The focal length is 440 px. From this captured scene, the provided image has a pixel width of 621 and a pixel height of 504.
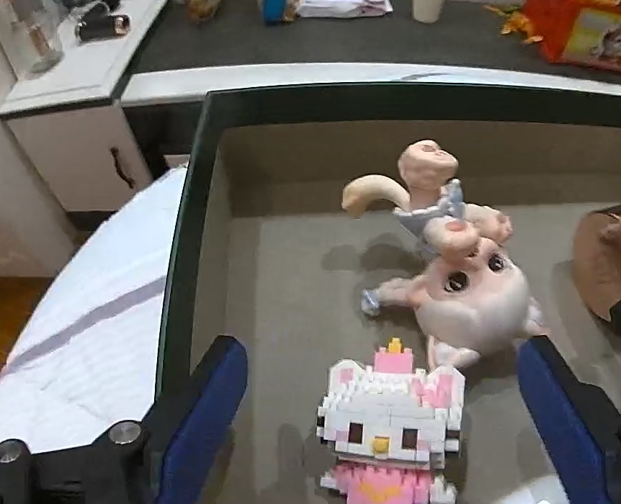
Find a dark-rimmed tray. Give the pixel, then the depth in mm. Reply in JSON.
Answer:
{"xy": [188, 213], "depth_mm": 138}

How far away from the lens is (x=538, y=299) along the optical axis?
0.168m

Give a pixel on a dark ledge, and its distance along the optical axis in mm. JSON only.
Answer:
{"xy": [361, 40], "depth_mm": 784}

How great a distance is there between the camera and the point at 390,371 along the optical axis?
139 mm

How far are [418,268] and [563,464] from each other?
11.3 cm

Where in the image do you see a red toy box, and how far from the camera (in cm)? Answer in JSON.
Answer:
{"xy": [606, 19], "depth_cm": 63.6}

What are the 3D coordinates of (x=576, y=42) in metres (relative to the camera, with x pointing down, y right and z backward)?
(-0.421, 0.523, -0.701)

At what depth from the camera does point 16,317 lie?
97.3 cm

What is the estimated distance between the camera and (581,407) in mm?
73

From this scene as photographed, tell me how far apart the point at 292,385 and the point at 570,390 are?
0.336 ft

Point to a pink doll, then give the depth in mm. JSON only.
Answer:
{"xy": [462, 271], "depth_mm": 137}

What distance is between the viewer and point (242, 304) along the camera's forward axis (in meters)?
0.175

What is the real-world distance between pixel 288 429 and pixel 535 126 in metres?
0.160

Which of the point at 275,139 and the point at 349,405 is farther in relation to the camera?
the point at 275,139

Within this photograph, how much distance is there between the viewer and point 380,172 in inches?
7.53

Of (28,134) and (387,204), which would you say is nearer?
(387,204)

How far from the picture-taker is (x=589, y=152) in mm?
180

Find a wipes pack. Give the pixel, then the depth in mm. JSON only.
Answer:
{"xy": [343, 1], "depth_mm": 816}

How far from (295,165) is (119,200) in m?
0.913

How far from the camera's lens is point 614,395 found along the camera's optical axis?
0.142 metres

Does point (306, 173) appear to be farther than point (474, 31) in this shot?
No

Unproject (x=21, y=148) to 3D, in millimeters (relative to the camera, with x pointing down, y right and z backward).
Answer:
(-211, -652, -819)
